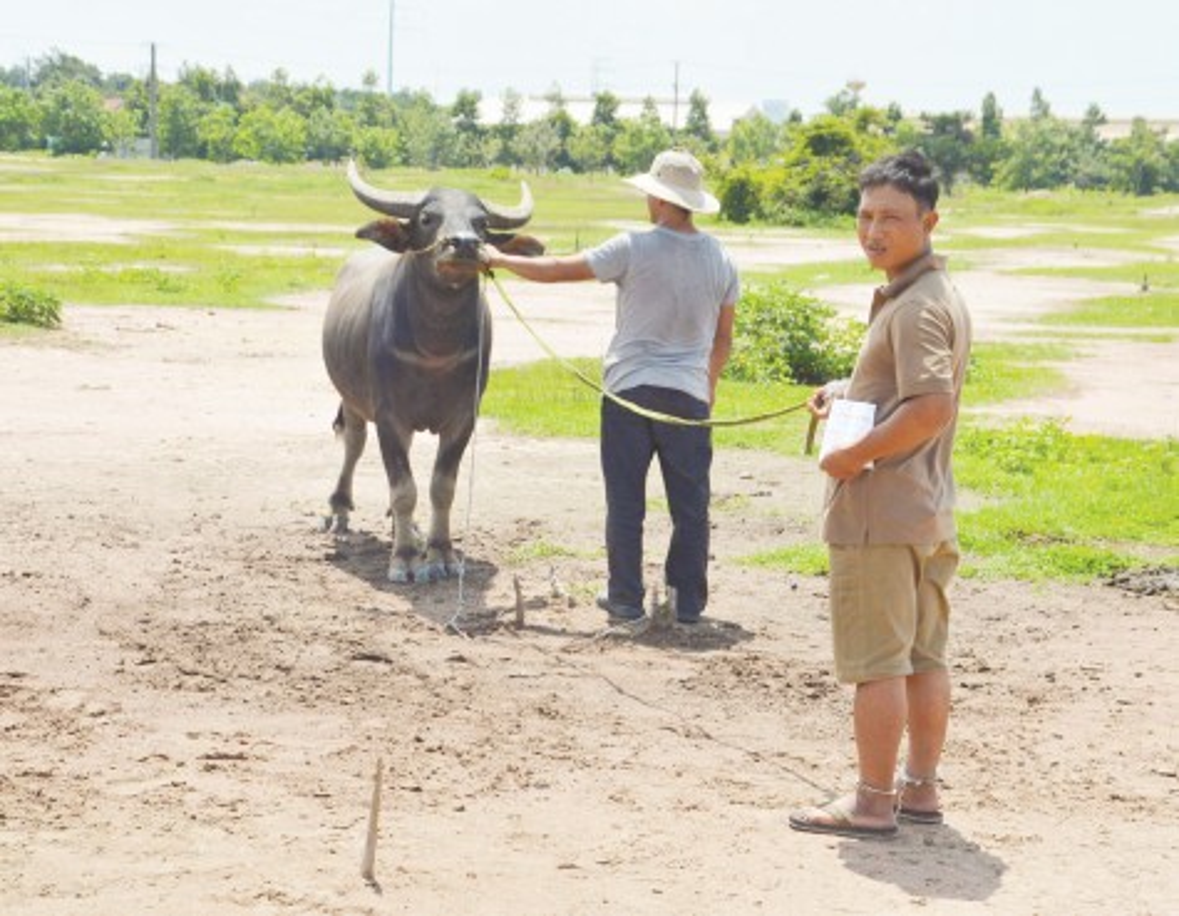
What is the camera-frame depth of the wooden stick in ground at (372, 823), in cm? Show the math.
Edge pixels: (377, 758), (368, 885)
Physical size across the line of sight ~ 35.3 cm
Size in pixels = sqrt((377 - 368)**2 + (885 - 758)**2) = 127 px
Focal length ~ 1870 px
Distance from the camera = focal length * physical size / size in pixels = 1870 * 35.3 / 127 = 519.8 cm
